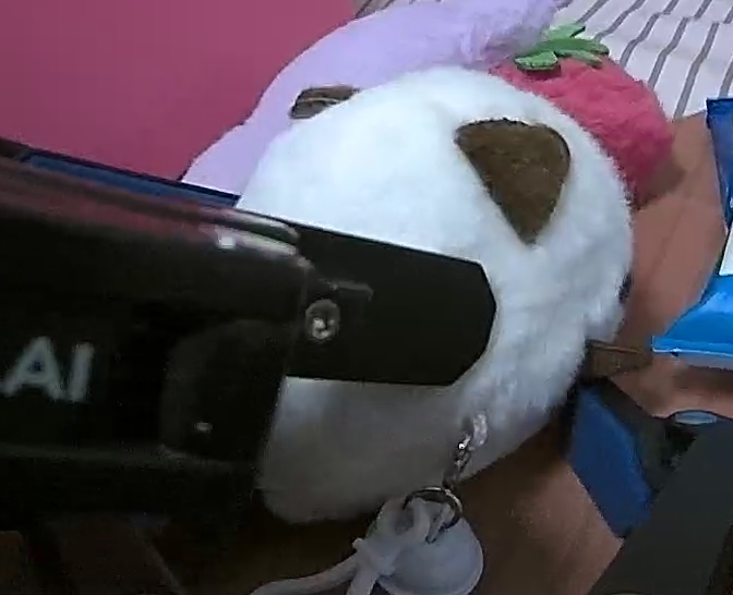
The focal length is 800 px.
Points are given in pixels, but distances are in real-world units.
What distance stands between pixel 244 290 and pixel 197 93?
0.193m

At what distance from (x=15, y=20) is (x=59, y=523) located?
152 millimetres

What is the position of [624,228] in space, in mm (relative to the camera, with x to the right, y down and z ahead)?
(43, -11, 130)

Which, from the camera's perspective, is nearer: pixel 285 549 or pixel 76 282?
pixel 76 282

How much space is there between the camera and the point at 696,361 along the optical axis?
0.489ft

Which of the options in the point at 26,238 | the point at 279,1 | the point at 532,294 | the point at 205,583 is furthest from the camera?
the point at 279,1

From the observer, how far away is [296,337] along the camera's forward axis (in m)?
0.086

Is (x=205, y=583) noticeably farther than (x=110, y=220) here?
Yes

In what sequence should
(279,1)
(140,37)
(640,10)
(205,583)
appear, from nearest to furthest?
(205,583) < (140,37) < (279,1) < (640,10)

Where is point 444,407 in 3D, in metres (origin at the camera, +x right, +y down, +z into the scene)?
(0.012, 0.017, 0.124)

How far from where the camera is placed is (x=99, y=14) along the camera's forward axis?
0.210 metres

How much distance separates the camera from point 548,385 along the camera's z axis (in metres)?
0.128

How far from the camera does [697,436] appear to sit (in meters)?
0.096

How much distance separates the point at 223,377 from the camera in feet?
0.268

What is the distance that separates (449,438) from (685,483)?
5.0cm

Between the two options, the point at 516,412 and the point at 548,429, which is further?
the point at 548,429

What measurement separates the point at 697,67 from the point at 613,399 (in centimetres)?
18.4

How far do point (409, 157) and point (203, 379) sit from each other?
2.14 inches

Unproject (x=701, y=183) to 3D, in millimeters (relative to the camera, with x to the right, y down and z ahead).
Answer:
(96, -31, 217)

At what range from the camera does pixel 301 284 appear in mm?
84

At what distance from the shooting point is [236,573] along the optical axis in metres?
0.149

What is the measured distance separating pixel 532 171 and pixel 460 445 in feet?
0.147

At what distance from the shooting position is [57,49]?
20.2cm
